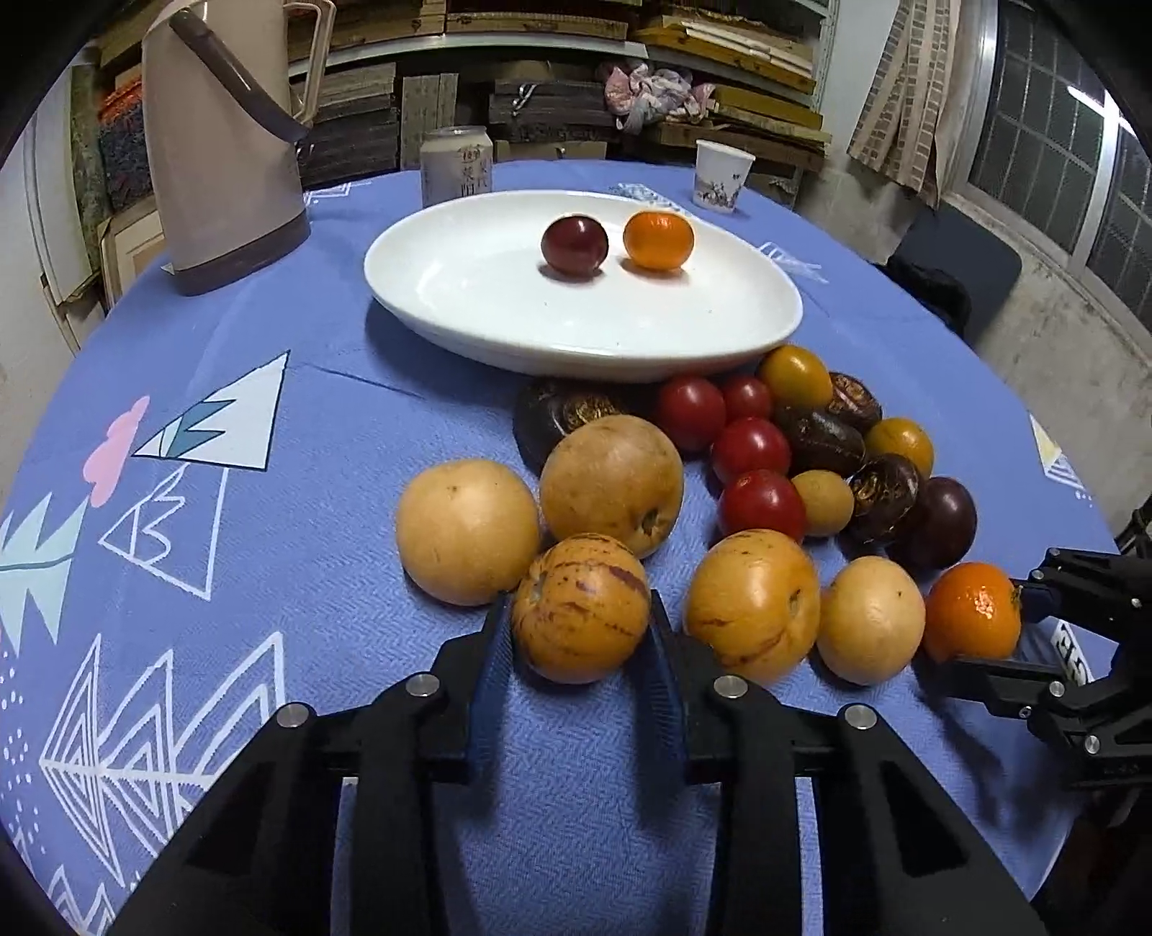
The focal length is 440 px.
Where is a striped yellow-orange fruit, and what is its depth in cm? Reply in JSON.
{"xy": [582, 603], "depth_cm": 9.4}
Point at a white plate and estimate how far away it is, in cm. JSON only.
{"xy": [461, 271], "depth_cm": 25.0}
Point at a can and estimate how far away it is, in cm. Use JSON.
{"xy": [453, 154], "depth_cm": 27.7}
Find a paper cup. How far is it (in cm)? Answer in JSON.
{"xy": [721, 167], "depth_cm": 39.1}
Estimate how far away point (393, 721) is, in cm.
6.6
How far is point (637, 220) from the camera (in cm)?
24.6
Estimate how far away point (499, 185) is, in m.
0.418
